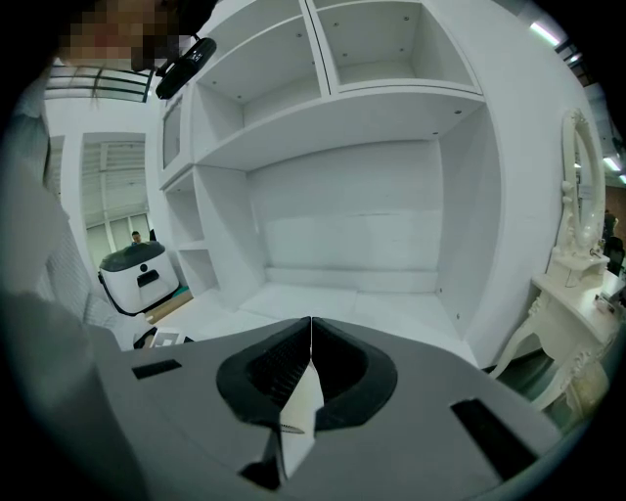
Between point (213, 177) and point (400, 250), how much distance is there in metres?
0.654

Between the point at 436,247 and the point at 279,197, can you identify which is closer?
the point at 436,247

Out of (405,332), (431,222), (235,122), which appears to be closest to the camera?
(405,332)

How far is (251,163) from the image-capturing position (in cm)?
45.2

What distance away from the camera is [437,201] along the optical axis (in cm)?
36.2

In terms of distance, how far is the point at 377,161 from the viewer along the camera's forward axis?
0.392 meters

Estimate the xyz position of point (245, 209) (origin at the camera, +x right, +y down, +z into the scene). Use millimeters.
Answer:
(-268, -148, 534)

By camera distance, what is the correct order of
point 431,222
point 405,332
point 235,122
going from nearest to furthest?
point 405,332 < point 431,222 < point 235,122

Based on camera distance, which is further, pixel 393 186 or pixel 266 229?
pixel 266 229

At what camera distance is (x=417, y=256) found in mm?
434

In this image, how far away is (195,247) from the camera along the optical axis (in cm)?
43.7

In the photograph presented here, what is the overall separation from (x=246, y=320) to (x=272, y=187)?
1.584 ft

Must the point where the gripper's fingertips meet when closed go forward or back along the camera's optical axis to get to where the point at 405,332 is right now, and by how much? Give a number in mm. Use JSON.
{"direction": "forward", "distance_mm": 211}

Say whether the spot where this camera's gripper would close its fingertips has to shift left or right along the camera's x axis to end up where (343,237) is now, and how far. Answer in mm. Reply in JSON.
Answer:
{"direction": "right", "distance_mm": 110}

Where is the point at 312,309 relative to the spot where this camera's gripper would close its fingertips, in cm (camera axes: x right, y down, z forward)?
(0.2, 14.8, 35.2)

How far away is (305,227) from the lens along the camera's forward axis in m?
0.539

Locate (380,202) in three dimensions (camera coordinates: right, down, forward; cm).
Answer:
(21.0, -14.4, 42.7)

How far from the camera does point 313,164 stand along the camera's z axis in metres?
0.456

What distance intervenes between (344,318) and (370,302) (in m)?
0.112

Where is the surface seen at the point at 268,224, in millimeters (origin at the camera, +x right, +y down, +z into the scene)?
(-187, -96, 588)

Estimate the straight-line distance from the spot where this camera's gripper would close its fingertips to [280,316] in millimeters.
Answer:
382

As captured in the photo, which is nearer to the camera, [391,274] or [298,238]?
[391,274]

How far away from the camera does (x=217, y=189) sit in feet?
1.350

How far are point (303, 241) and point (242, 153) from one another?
14.10 inches

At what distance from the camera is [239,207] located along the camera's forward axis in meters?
0.504

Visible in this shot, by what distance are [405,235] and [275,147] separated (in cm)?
47.2

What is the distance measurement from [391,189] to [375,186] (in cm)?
5.2
